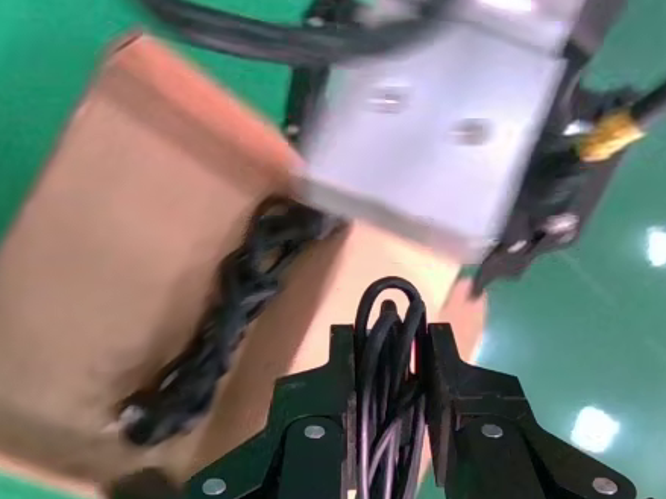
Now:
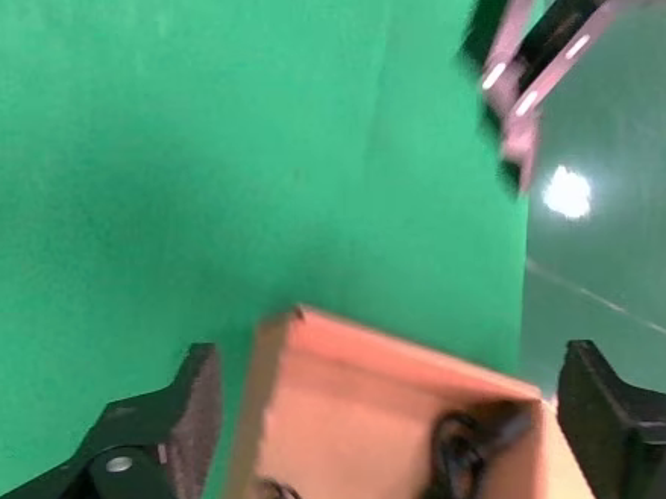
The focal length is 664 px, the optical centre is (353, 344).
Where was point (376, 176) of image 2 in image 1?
out of view
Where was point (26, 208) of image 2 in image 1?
out of view
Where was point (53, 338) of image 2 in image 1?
out of view
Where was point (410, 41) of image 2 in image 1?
out of view
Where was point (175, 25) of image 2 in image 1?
out of view
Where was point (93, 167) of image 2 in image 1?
out of view
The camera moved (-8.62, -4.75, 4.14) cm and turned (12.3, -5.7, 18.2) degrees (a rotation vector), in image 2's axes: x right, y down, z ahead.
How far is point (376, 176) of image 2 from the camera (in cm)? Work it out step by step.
In image 1: out of view, so can't triangulate
Depth by eye ≈ 47.0 cm
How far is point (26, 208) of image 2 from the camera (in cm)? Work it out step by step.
In image 1: out of view, so can't triangulate
Depth by eye ≈ 34.0 cm
